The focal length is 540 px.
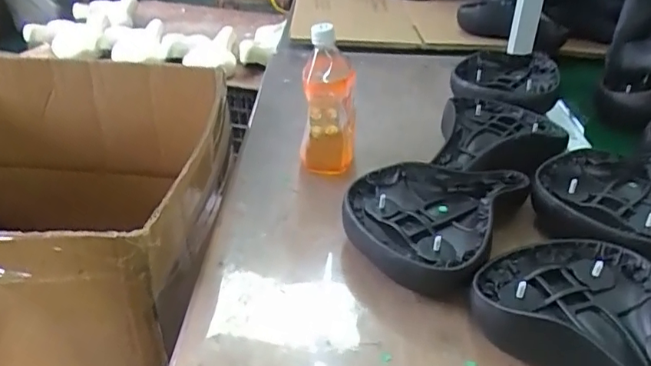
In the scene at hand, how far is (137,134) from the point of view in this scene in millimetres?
953

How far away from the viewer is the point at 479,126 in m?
0.777

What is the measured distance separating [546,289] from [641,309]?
0.080 m

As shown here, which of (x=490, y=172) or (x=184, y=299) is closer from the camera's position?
(x=490, y=172)

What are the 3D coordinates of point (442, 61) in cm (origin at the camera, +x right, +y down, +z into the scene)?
(22.5, -23.2, 103.1)

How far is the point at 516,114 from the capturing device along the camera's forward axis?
0.803m

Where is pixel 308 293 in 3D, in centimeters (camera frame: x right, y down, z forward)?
(-1.9, 12.0, 58.5)

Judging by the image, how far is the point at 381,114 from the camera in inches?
44.34

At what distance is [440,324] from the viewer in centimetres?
53.1

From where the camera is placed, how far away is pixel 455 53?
101.3 centimetres

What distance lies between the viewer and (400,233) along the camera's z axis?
581mm

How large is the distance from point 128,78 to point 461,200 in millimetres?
594

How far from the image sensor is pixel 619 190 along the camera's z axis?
0.647 meters

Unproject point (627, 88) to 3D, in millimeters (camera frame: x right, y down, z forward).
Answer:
(473, -148, 840)

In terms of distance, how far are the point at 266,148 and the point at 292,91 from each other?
131mm

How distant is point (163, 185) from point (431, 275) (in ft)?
1.987

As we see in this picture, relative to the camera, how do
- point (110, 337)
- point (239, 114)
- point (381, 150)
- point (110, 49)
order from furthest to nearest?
point (110, 49)
point (239, 114)
point (381, 150)
point (110, 337)

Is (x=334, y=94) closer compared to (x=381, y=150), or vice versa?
(x=334, y=94)

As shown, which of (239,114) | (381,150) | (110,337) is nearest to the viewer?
(110,337)

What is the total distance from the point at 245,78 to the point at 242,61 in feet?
0.219

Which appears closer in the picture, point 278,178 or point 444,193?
point 444,193

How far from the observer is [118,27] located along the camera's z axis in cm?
181.8

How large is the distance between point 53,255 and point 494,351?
1.503ft
